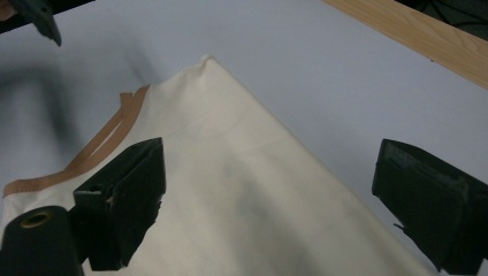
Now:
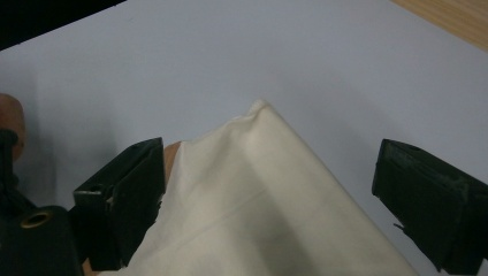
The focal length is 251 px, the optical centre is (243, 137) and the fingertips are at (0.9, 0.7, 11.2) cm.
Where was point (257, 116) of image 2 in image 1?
[204, 64]
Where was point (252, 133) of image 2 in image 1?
[203, 78]
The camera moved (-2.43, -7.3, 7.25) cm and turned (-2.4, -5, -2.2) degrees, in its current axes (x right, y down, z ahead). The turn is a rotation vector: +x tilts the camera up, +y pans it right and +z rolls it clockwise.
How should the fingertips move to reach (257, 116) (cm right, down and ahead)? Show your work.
Match in image 1: (204, 64)
Lens distortion: small
Without the rotation = (204, 64) rotated by (2.4, 5, 2.2) degrees = (229, 52)
Parallax in y = 52 - 116 = -64 px
Pixels from centre = 52 - 137 = -85 px
Depth = (focal length * move down - pixels from centre * move ahead) / parallax = (251 * (-7.3) - (-85) * 7.25) / (-64) = (-1832.3 - (-616.25)) / (-64) = -1216.05 / (-64) = 19.0 cm
Right of the camera = (x - centre x) * depth / focal length = (257 - 243) * 19.0 / 251 = 1.1 cm
Down from the camera = (y - centre y) * depth / focal length = (116 - 137) * 19.0 / 251 = -1.6 cm
From the fingertips = (right, down, depth) - fingertips = (1.1, -1.6, 19.0) - (0.9, 0.7, 11.2) = (0.2, -2.3, 7.8) cm
Between the fingers? no
